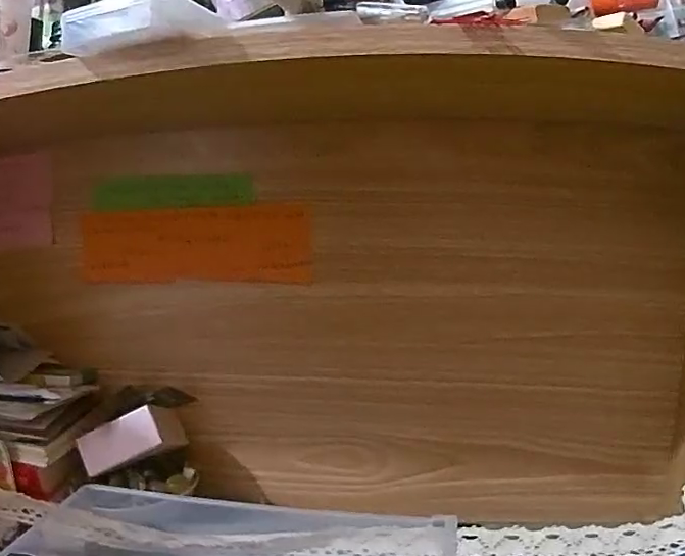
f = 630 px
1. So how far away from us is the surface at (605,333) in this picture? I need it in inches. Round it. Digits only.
19
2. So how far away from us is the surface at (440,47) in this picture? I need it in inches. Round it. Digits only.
11
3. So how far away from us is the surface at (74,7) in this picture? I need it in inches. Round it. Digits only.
15
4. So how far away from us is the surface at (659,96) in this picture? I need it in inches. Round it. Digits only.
13
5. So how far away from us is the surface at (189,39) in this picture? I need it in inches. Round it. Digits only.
11
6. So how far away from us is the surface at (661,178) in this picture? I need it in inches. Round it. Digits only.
19
